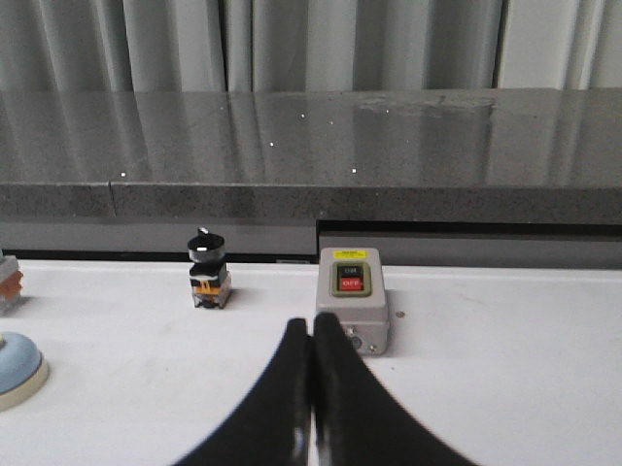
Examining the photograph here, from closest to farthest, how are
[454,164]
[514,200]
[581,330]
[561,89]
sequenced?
[581,330] → [514,200] → [454,164] → [561,89]

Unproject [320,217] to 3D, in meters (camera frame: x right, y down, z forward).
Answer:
(0.013, -0.004, 0.510)

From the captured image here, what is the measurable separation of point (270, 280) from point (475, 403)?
24.0 cm

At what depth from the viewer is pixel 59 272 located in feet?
1.764

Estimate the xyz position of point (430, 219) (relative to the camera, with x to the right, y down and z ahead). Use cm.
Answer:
(12.7, -0.2, 49.9)

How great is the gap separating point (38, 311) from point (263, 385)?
1.542 ft

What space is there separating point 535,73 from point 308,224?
754 mm

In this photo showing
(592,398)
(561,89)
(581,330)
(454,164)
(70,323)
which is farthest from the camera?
(561,89)

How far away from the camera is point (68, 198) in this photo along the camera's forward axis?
0.524m

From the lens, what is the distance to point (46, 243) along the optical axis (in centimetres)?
56.5

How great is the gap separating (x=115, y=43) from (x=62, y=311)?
2.598 feet

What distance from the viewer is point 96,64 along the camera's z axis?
1.122m

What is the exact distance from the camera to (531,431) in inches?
12.78

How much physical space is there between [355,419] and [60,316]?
46.3 centimetres

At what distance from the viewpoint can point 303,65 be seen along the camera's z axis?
109.7 cm

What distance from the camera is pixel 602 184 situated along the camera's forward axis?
0.479m

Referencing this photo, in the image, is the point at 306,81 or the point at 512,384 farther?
the point at 306,81

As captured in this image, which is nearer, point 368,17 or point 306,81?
point 368,17

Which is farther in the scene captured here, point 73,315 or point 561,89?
point 561,89

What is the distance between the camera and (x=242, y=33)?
40.31 inches

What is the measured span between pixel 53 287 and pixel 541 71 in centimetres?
99.0

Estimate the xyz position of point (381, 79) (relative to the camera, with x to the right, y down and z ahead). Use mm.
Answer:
(168, -328, 1103)

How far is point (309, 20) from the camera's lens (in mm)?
1056
